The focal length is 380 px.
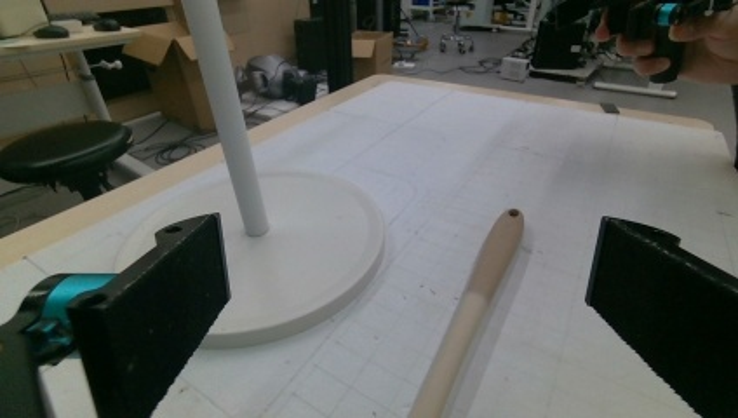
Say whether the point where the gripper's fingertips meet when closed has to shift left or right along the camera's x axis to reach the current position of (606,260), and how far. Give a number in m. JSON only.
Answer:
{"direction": "right", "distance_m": 0.045}

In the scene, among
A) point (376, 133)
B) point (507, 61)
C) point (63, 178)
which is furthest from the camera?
point (507, 61)

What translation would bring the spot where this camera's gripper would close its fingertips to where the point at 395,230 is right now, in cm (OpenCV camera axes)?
(1.3, 1.1, 21.2)

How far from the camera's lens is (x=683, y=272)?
0.067 metres

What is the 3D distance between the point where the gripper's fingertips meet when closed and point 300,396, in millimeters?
138

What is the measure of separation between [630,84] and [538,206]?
3.015m

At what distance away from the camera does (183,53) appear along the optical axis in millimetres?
1872

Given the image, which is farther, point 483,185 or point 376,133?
point 376,133

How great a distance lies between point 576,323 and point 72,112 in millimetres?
1991

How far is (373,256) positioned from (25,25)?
1615mm

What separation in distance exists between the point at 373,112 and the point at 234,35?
96.15 inches

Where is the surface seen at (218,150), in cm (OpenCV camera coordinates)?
(-18.9, -7.3, 47.2)

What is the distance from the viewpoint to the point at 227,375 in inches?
8.41

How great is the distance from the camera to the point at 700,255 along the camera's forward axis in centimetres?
29.4

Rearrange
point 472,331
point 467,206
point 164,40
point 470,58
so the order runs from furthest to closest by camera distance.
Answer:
point 470,58 > point 164,40 > point 467,206 > point 472,331

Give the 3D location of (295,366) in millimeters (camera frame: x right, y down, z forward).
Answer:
(-43, 91, 218)

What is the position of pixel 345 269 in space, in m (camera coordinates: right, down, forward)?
(-0.017, 0.043, 0.270)

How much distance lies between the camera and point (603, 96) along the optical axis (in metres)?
2.547

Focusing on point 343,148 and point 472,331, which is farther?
point 343,148

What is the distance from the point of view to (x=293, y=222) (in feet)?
1.052

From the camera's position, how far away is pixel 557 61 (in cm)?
282.3

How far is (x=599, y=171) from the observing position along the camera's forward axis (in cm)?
41.0

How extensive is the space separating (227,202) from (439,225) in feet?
0.631

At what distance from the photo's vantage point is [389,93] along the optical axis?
656mm

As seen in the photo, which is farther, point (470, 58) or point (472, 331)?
point (470, 58)

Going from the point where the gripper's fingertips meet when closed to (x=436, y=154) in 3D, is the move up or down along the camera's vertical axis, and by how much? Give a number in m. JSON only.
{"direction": "up", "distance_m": 0.073}

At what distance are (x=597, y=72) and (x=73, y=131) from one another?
336.6cm
